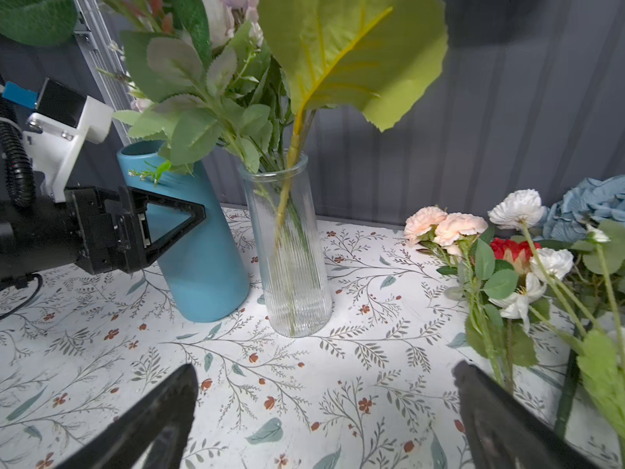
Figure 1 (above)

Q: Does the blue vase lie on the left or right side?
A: Left.
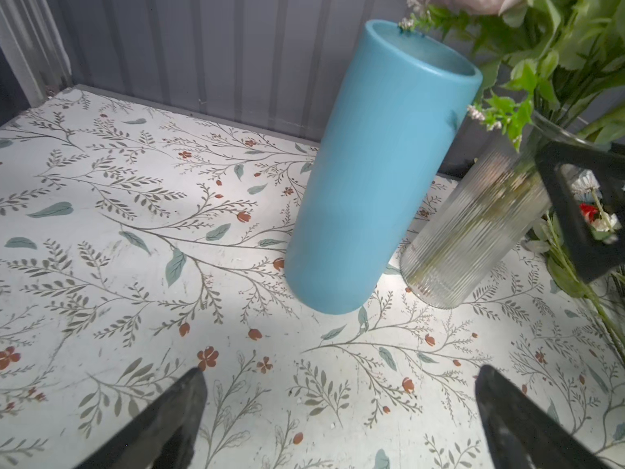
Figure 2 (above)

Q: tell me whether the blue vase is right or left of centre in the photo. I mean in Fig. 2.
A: Right.
